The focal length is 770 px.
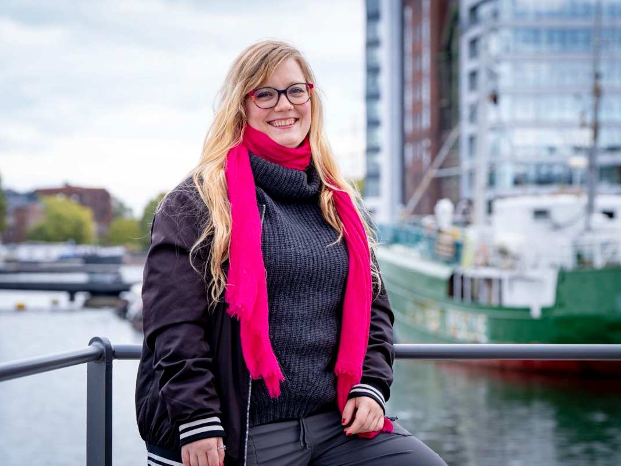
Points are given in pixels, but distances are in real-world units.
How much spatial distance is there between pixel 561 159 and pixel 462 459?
37545mm

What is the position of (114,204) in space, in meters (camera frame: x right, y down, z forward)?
(-17.86, -2.58, 70.16)

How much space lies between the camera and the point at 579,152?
43.2 m

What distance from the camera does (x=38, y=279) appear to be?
5519cm

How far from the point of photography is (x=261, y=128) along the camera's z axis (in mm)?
2025

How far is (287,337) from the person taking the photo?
1.85m

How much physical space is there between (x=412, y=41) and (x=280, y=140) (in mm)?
53745

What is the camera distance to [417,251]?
2044 centimetres

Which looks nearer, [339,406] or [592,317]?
[339,406]

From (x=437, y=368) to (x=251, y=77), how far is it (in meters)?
17.3

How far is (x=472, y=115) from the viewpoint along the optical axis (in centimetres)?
4583

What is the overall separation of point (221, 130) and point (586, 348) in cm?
134

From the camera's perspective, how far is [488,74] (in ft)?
71.2

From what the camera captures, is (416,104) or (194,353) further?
(416,104)

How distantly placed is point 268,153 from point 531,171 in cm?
4552

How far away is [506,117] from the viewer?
45026 millimetres

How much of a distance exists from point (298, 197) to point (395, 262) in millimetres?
18751

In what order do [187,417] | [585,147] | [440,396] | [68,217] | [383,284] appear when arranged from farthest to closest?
1. [68,217]
2. [585,147]
3. [440,396]
4. [383,284]
5. [187,417]

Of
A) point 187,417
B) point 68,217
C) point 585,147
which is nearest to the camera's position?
point 187,417

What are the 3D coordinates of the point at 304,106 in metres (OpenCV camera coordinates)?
(-0.02, -0.34, 2.05)

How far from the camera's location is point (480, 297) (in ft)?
55.4

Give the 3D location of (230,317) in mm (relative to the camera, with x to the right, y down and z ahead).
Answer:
(-187, 196, 1789)
